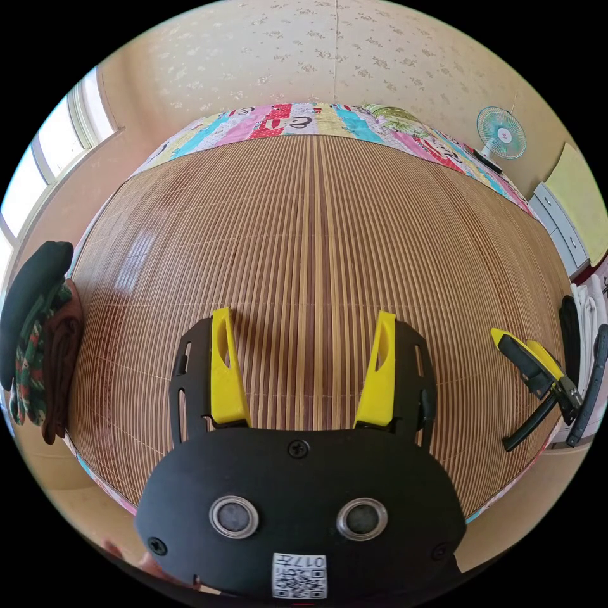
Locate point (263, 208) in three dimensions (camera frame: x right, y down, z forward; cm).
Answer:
(-7.3, -17.3, 26.8)

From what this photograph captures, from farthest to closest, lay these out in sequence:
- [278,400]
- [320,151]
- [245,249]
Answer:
[320,151] > [245,249] > [278,400]

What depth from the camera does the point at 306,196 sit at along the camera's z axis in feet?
0.915

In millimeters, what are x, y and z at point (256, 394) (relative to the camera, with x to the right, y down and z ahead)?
(-52, 86, 168)

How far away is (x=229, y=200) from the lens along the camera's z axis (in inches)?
11.15

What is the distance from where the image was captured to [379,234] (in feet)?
0.796

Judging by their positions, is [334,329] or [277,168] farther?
[277,168]

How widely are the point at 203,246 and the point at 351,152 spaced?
450mm

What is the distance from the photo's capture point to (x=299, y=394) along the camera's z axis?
168 mm

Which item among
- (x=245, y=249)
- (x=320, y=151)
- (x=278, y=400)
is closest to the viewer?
(x=278, y=400)

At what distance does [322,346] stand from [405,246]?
0.194 meters

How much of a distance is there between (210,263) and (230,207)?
0.123 m

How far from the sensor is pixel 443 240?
240 millimetres

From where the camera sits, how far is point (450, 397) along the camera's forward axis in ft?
0.522

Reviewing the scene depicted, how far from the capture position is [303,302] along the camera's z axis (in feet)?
0.671

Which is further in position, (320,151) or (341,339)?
(320,151)

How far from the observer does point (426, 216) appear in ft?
0.851

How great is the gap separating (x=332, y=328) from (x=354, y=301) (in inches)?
1.65

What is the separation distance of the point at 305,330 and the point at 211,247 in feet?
0.647

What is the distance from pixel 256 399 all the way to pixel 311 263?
0.565 ft

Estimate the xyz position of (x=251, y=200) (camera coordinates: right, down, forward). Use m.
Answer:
(-0.100, -0.199, 0.278)

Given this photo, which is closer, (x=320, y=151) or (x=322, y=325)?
(x=322, y=325)

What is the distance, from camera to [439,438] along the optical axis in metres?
0.142
